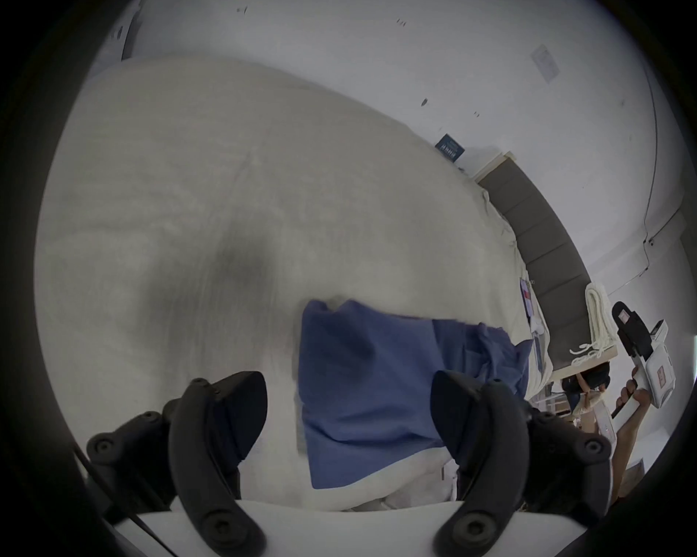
which one closer to camera, the point at <381, 152> or the point at <328, 303>?
=> point at <328, 303>
which one closer to camera, the point at <297, 216> or the point at <247, 277>?
=> point at <247, 277>
which one closer to camera, the point at <297, 148> or the point at <352, 453>?
=> point at <352, 453>
I'd like the distance from the camera to the point at <424, 165>. Answer in inches. Number only.
=> 22.6
How far apart are the point at <381, 152> and the point at <424, 165> in real space, point to point (inches)? Number only.
=> 8.7
how far away is the point at <297, 148> from the point at <328, 303>
Answer in inches. Number only.
=> 9.8
